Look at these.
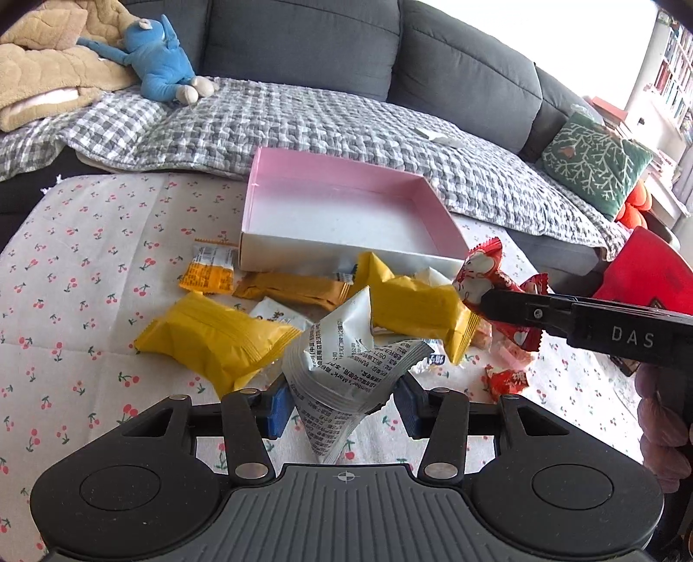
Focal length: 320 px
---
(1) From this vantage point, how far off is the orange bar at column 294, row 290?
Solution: approximately 27.9 cm
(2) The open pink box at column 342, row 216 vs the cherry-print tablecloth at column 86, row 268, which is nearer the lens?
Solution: the cherry-print tablecloth
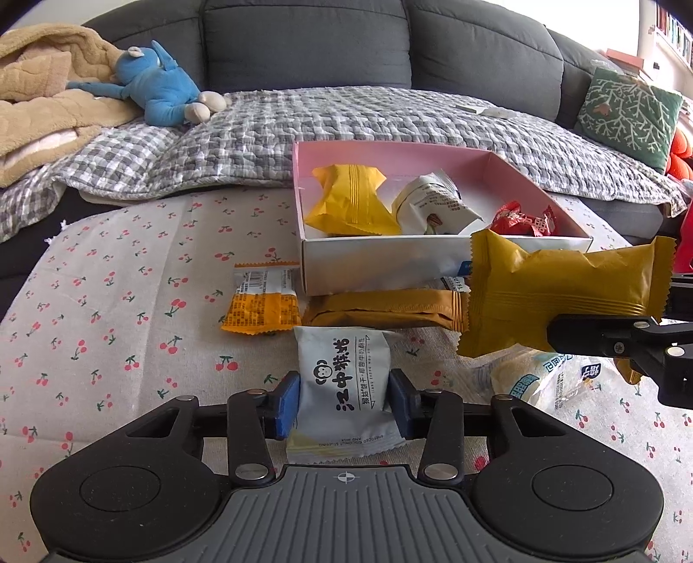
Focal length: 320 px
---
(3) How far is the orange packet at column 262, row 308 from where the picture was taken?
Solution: approximately 20.3 cm
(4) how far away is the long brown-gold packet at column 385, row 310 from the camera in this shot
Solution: approximately 19.4 cm
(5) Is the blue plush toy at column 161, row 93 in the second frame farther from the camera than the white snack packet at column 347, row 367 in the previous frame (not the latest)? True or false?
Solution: true
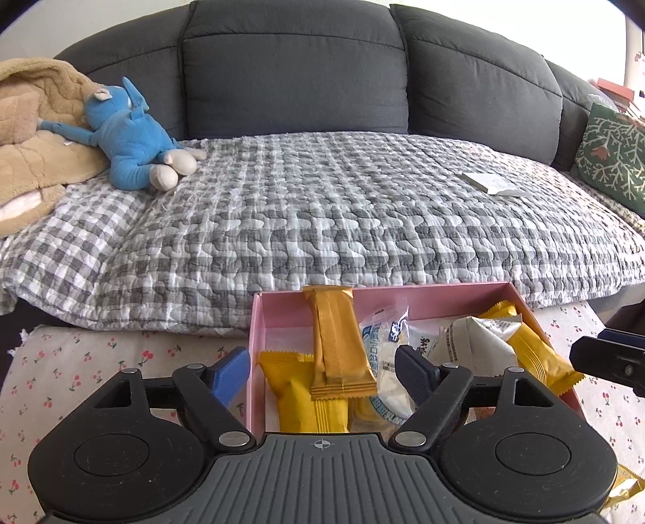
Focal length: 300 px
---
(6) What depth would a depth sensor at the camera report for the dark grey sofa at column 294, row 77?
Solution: approximately 57.7 cm
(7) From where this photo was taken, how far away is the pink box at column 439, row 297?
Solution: approximately 26.8 cm
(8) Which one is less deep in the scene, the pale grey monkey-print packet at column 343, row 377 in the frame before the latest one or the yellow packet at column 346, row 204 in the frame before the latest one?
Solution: the pale grey monkey-print packet
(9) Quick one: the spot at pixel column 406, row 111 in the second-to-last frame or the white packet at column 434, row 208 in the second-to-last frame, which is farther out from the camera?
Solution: the spot at pixel column 406, row 111 in the second-to-last frame
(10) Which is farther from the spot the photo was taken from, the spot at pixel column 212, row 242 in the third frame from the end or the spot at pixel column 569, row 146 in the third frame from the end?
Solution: the spot at pixel column 569, row 146 in the third frame from the end
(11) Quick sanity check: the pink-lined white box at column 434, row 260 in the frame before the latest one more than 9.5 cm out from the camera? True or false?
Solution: true
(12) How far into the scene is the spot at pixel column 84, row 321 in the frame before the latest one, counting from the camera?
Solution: approximately 19.3 cm
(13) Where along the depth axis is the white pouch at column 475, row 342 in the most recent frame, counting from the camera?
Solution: approximately 18.6 cm
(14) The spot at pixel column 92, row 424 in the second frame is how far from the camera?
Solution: approximately 13.7 cm
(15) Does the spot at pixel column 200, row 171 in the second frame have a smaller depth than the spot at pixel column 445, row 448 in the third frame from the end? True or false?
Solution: false
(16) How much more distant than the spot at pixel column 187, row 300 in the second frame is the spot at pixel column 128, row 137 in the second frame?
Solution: approximately 16.1 cm
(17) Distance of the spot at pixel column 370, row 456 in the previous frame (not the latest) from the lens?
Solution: approximately 13.7 cm
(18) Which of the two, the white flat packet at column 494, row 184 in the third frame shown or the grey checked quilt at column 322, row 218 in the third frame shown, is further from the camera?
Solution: the white flat packet
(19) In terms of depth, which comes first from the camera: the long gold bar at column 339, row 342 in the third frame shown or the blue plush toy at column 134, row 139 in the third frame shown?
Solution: the long gold bar
